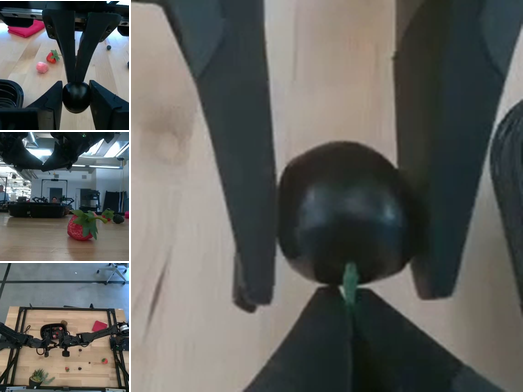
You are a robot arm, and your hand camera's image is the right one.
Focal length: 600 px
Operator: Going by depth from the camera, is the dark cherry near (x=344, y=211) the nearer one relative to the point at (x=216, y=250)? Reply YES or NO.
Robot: YES
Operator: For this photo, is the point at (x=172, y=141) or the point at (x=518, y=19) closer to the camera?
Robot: point at (x=518, y=19)
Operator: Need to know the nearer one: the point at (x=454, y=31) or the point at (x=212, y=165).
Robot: point at (x=454, y=31)
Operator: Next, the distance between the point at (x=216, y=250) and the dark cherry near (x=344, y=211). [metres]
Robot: 0.167
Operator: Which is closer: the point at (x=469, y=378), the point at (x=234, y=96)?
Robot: point at (x=469, y=378)
